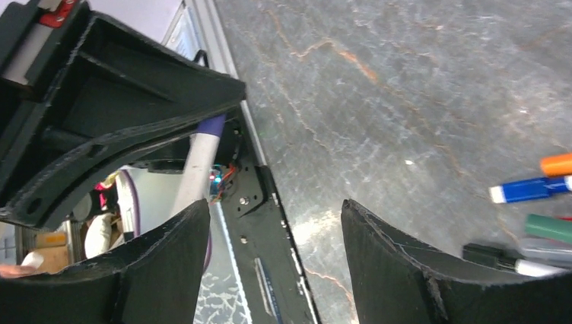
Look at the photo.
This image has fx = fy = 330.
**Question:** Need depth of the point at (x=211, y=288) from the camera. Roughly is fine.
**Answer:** 498mm.

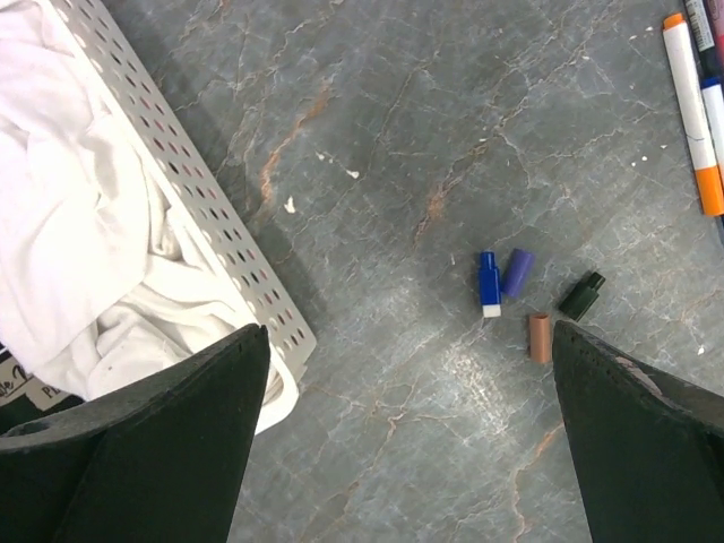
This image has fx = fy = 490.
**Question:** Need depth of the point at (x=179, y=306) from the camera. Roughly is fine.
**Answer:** 278mm.

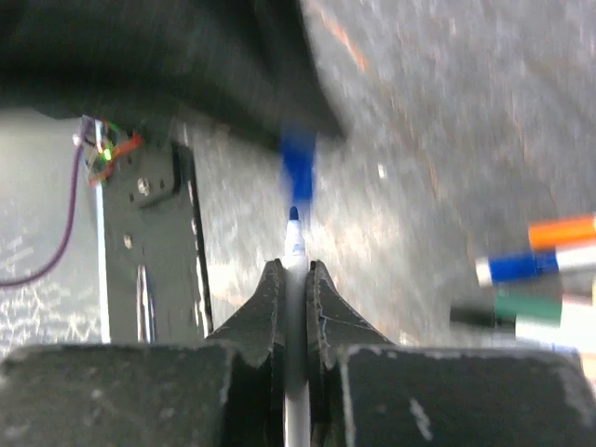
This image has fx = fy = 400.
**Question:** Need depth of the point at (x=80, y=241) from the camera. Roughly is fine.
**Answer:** 418mm.

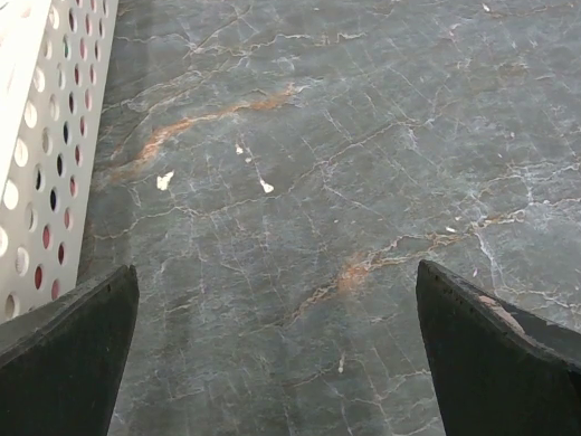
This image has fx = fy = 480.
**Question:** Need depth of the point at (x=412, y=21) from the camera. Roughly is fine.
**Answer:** 277mm.

